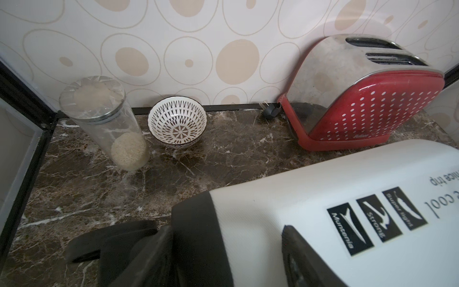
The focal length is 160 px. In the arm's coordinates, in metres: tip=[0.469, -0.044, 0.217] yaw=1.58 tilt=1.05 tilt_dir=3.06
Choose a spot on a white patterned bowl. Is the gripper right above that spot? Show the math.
White patterned bowl: pixel (177, 118)
Going straight down, the gripper lands at: (227, 234)
Error right in the image ≈ -0.084 m
Error up in the image ≈ 0.232 m
Image right, in the arm's axes = (cos(yaw), sin(yaw)) = (cos(1.58), sin(1.58)) = (-0.009, 1.000)
Image up, in the arm's axes = (-sin(yaw), cos(yaw)) = (-1.000, -0.009)
Move = error right × image right + error up × image up = -0.084 × (-0.009, 1.000) + 0.232 × (-1.000, -0.009) = (-0.231, -0.086) m
New position = tip + move = (0.469, -0.044) + (-0.231, -0.086) = (0.238, -0.130) m
Length of the move = √((-0.231)² + (-0.086)²) = 0.246 m
Lined up (within 0.02 m)? 0.246 ≥ 0.02, so no
